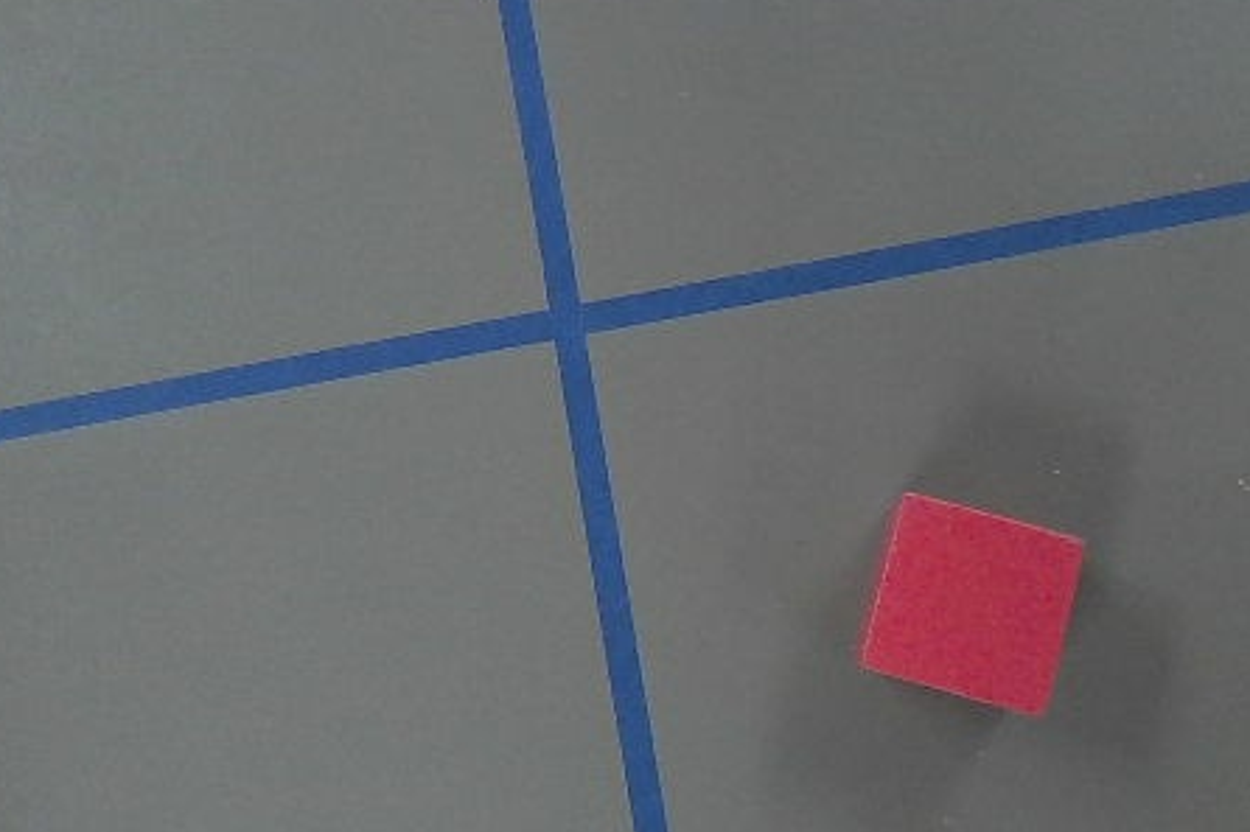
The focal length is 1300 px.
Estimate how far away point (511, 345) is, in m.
0.416
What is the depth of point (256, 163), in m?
0.426
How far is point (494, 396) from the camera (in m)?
0.415
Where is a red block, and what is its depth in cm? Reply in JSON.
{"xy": [976, 584], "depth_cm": 35.3}
